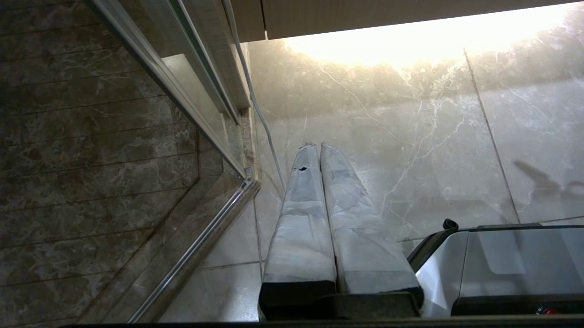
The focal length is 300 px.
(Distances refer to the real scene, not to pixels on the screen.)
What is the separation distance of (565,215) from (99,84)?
101.2cm

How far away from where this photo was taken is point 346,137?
64.1 centimetres

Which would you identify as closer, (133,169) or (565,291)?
(565,291)

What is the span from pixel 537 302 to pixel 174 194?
57.7 centimetres

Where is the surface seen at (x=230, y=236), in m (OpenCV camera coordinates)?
(-0.107, 0.133, 0.580)

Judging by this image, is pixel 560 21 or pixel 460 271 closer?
pixel 460 271

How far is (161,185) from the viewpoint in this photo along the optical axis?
1.925 feet

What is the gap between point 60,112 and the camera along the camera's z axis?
0.630 meters

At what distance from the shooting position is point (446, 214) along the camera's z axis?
1.950 ft

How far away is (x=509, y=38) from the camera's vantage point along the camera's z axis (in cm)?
69.5

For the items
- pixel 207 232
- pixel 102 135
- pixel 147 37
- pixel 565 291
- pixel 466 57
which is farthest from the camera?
pixel 466 57

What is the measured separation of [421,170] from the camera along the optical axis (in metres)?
0.619

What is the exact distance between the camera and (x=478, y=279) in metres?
0.353

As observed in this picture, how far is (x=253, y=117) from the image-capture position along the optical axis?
0.649 meters

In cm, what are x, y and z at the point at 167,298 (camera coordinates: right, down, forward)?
(-20.9, 23.4, 53.3)

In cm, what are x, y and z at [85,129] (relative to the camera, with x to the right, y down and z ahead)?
(-41.2, -8.1, 61.9)

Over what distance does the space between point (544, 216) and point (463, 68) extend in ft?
1.177

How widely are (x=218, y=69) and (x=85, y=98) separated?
0.362 m

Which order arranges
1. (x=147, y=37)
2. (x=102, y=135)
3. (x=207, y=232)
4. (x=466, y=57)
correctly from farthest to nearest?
(x=466, y=57), (x=102, y=135), (x=207, y=232), (x=147, y=37)

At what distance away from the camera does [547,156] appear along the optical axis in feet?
2.042

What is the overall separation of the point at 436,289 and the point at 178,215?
17.52 inches

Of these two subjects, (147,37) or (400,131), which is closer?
(147,37)

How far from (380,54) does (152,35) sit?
1.910 feet
